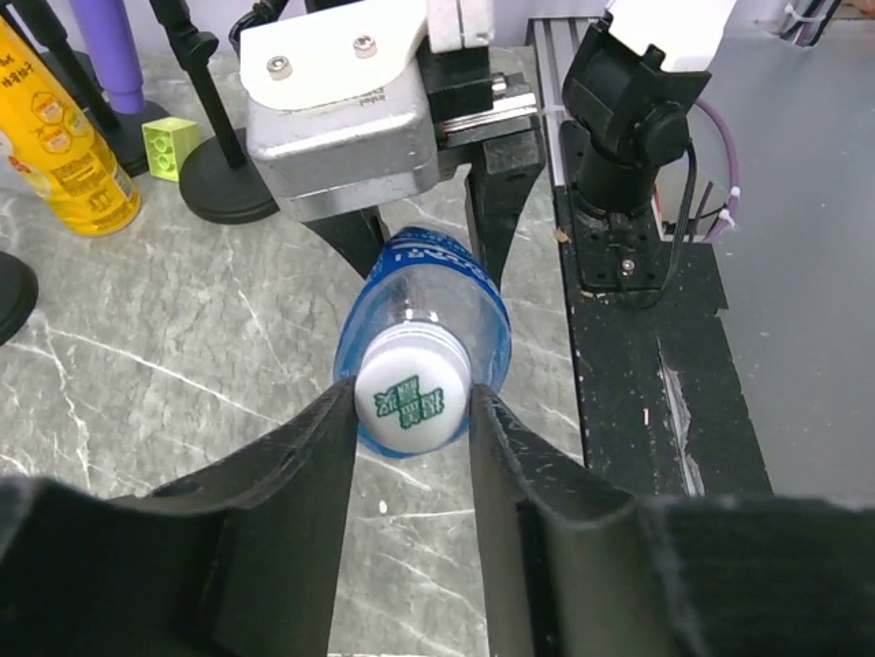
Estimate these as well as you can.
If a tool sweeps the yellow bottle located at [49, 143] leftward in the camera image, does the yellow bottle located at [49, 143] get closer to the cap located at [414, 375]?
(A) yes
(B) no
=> B
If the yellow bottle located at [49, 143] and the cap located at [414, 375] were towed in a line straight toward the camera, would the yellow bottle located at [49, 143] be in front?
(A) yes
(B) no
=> B
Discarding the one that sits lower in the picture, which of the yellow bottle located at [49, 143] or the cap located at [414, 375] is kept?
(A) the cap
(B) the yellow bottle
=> B
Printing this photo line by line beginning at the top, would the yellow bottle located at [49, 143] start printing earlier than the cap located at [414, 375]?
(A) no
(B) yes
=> B
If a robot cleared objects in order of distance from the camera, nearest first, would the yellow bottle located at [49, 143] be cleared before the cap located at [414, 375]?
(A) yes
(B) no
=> B
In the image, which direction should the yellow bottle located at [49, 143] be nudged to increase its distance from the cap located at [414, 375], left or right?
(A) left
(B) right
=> A
